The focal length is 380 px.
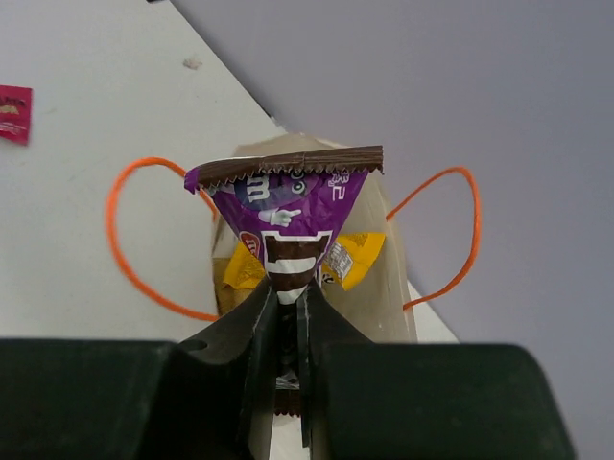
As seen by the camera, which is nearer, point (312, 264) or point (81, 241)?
point (312, 264)

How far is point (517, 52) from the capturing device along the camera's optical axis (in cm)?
32.4

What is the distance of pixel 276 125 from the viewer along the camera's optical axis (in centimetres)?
65.2

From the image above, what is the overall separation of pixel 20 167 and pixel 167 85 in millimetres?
251

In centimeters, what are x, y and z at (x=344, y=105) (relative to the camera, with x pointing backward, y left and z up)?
(-51.6, -5.2, 17.9)

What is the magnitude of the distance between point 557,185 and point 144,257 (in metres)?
0.488

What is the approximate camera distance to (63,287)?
46.1 cm

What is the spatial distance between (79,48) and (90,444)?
2.453 feet

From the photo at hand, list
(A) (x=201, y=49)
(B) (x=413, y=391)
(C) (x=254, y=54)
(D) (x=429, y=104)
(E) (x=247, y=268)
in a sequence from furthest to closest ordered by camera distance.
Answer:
(A) (x=201, y=49) → (C) (x=254, y=54) → (D) (x=429, y=104) → (E) (x=247, y=268) → (B) (x=413, y=391)

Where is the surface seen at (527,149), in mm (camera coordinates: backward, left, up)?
(-361, -213, 83)

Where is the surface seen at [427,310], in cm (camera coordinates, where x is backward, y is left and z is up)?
(-59.3, -19.0, -11.8)

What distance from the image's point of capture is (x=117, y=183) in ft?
1.708

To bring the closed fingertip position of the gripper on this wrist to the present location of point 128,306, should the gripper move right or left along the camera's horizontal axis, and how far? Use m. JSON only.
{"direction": "left", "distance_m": 0.221}

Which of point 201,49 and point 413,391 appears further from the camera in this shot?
point 201,49

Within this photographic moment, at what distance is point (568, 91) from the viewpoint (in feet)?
1.020

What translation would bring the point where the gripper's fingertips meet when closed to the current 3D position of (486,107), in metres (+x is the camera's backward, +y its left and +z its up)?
(-0.220, -0.184, 0.143)

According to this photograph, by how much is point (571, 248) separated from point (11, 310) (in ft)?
2.043

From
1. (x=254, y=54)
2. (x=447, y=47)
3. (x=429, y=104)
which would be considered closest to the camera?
(x=447, y=47)

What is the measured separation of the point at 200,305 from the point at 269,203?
418 millimetres

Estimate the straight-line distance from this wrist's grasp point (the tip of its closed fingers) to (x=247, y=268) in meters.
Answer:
0.085

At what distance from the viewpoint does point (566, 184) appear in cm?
35.0

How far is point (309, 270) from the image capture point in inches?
4.76

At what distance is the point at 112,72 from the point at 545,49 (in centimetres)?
60.4

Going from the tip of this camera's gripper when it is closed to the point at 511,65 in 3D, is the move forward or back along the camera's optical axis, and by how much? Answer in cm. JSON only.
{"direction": "forward", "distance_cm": 18.3}

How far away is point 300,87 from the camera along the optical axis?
0.565m

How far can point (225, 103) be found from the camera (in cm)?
64.1
